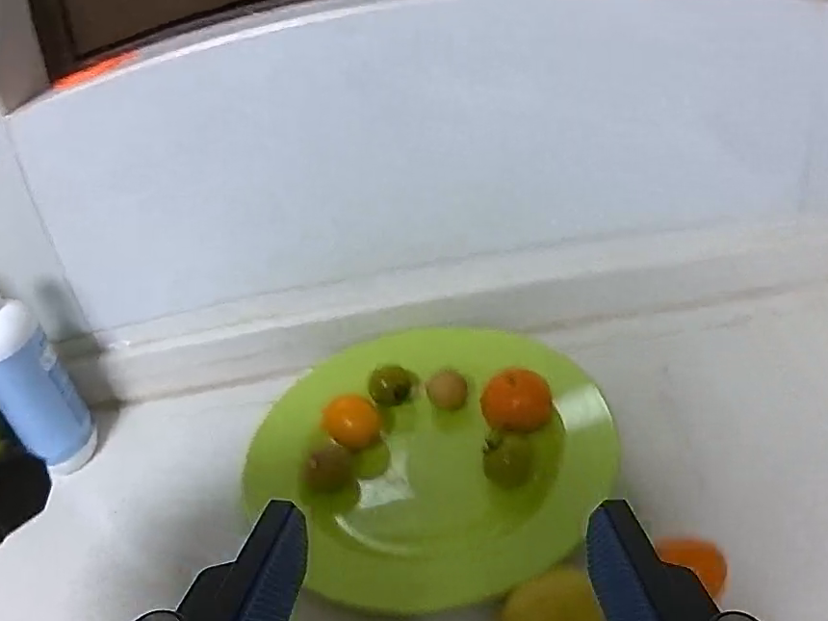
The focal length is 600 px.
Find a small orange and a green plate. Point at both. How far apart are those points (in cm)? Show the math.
Small orange: at (515, 400), depth ≈ 33.6 cm
Green plate: at (419, 533), depth ≈ 30.6 cm
Difference in the image plane ≈ 8.8 cm
Depth difference = 33.6 − 30.6 = 3.0 cm
Straight-line distance = √(difference in the image plane² + depth difference²) = √(8.8² + 3.0²) = 9.3 cm
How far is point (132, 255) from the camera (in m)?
0.382
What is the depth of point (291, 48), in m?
0.317
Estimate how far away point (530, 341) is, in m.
0.398
